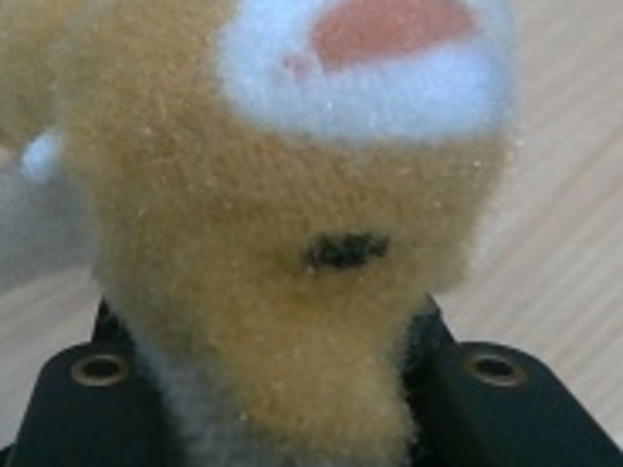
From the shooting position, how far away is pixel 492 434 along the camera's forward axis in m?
0.071

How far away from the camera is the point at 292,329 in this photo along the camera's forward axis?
2.86 inches

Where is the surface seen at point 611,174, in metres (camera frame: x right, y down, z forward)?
(0.114, -0.023, 0.309)

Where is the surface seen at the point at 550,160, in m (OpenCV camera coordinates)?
(0.092, -0.029, 0.310)

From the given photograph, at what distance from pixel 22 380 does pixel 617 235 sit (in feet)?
0.734

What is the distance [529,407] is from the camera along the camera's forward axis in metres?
0.076

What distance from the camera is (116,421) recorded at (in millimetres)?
68

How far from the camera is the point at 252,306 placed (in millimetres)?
72

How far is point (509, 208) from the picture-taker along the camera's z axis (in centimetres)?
29.6

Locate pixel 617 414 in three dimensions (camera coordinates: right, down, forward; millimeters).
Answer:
(98, 59, 258)

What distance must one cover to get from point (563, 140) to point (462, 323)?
0.096 m

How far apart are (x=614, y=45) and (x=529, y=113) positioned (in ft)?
0.189

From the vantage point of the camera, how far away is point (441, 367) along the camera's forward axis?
0.083 m

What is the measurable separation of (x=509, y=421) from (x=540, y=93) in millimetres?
277

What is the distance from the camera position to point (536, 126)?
0.318m

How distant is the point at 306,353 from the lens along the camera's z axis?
0.240 ft

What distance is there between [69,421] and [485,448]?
0.038m
